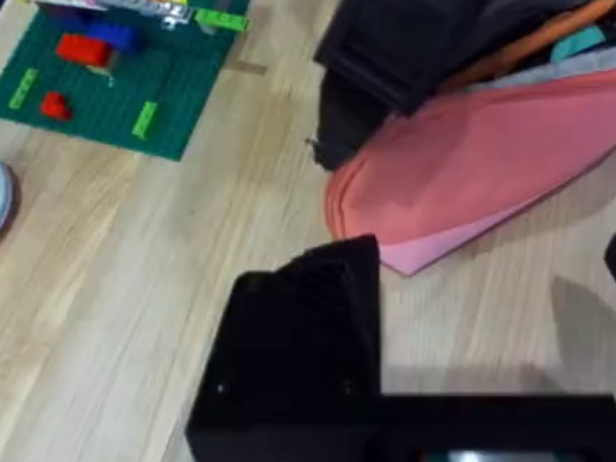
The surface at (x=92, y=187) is 0.0 cm above the table.
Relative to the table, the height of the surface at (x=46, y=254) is 0.0 cm.
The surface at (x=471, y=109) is 9.2 cm above the table.
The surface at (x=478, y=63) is 3.9 cm above the table.
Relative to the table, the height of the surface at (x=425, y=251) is 2.2 cm.
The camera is 29.6 cm above the table.
